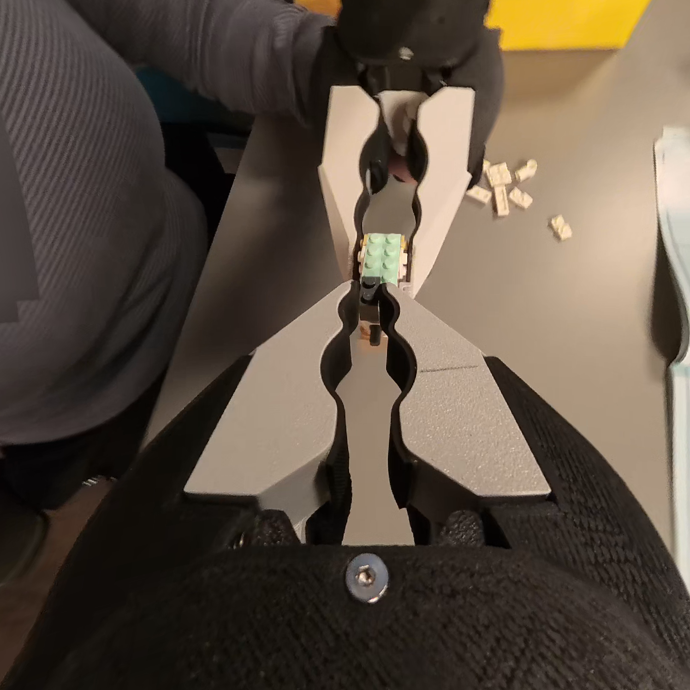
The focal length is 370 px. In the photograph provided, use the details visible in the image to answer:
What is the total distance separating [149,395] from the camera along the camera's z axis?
407 millimetres

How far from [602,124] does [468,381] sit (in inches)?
12.42

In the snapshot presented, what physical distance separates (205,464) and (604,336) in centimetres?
26.0

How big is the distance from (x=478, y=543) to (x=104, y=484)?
125.0 cm

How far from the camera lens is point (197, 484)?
0.229 feet

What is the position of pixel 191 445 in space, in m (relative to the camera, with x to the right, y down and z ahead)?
(-0.030, 0.019, 0.077)

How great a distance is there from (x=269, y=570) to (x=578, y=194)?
31.8 centimetres

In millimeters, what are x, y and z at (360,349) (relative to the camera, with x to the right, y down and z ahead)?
(13, 2, 278)

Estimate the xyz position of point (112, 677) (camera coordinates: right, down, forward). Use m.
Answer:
(-0.026, 0.037, 0.047)

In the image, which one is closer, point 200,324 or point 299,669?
point 299,669

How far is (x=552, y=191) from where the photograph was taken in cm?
26.9

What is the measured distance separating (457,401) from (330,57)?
0.19 meters

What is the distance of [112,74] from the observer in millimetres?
266

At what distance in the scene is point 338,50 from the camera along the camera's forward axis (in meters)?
0.18

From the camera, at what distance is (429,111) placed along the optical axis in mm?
166

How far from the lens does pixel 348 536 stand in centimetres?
25.1

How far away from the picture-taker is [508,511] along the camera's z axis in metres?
0.06

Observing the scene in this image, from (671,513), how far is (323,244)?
0.29m

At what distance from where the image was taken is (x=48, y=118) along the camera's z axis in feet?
0.77
